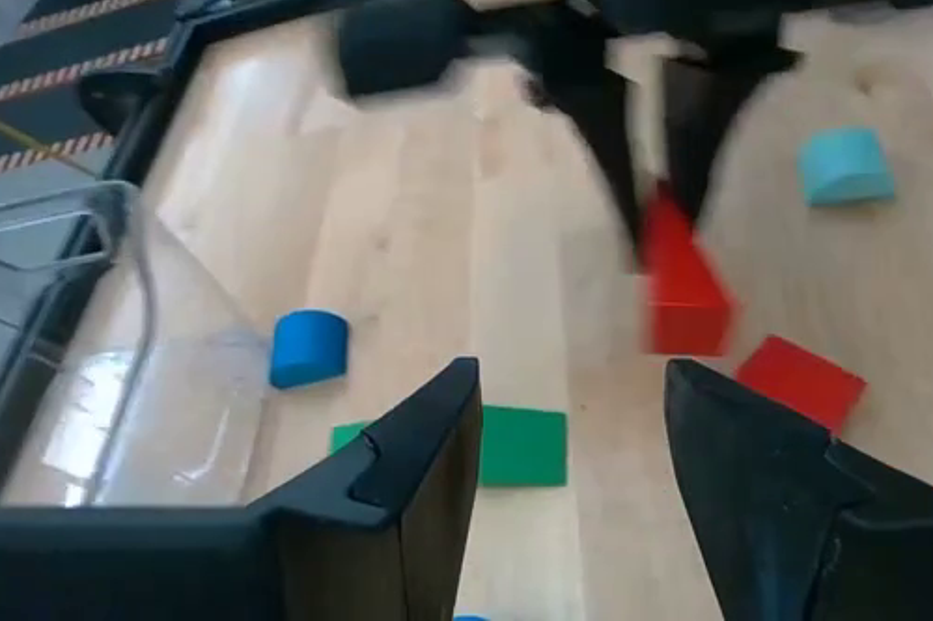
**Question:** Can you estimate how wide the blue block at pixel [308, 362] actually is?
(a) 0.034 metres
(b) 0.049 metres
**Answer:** (a) 0.034 metres

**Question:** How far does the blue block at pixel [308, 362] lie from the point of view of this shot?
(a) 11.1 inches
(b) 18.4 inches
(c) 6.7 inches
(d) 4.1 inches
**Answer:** (a) 11.1 inches

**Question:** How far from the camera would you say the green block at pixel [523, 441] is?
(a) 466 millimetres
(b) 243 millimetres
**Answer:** (b) 243 millimetres

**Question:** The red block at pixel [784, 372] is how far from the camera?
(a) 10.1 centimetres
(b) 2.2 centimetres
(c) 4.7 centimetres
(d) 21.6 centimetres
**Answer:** (d) 21.6 centimetres

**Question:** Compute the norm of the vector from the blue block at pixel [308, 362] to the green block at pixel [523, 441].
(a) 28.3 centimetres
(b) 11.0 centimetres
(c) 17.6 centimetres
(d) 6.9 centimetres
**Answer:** (b) 11.0 centimetres

